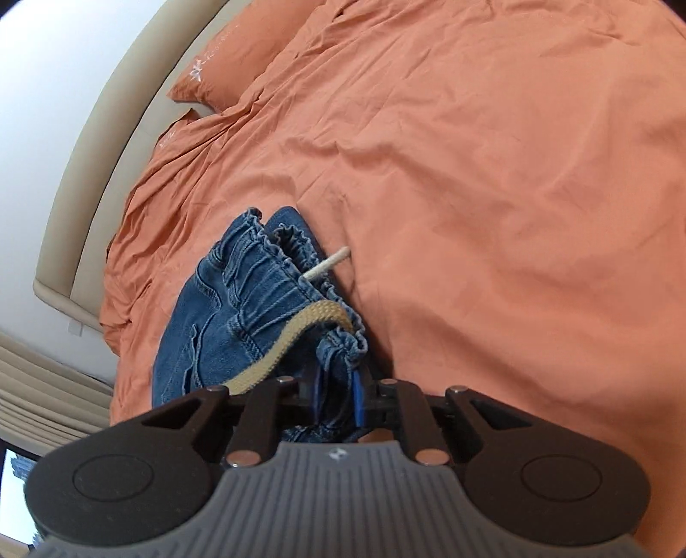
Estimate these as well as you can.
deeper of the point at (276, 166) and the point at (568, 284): the point at (276, 166)
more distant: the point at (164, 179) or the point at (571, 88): the point at (164, 179)
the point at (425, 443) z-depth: 61 mm
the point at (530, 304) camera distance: 107 mm
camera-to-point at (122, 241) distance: 889 mm
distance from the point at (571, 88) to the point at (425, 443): 188 mm
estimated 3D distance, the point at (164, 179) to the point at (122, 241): 287 mm
